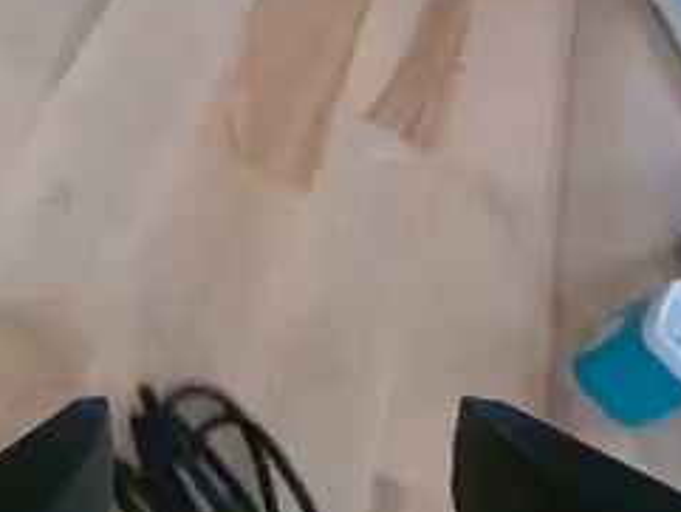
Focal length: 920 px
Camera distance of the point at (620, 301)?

roughly 36.1 cm

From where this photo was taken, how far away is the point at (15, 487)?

roughly 7.5 cm

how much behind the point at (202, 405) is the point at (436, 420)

roughly 4.1 cm

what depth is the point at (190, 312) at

roughly 25.7 cm

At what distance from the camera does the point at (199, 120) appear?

roughly 29.4 cm

